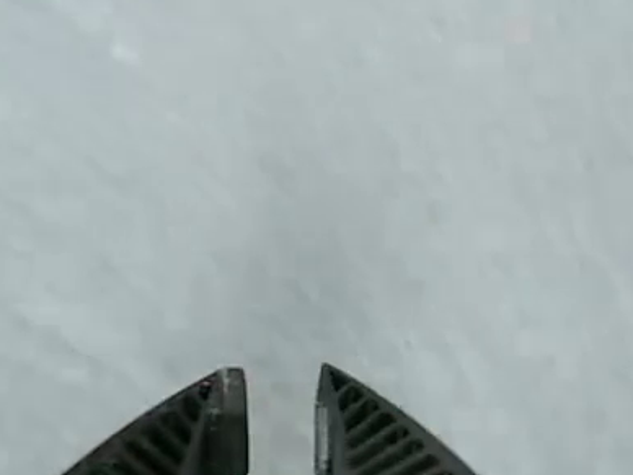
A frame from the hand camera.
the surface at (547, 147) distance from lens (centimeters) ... 49
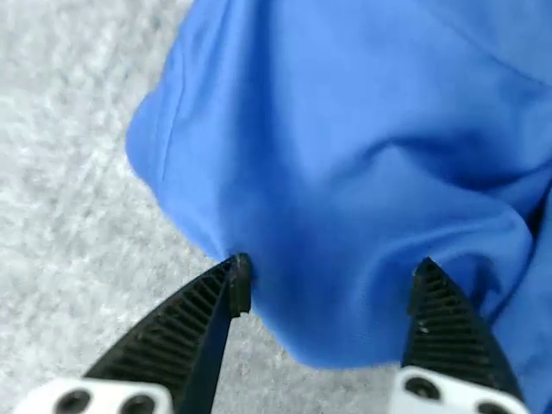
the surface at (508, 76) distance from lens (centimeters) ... 12
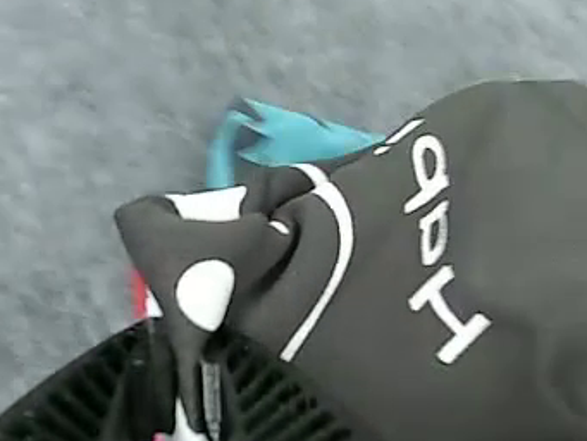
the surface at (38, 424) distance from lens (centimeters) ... 10
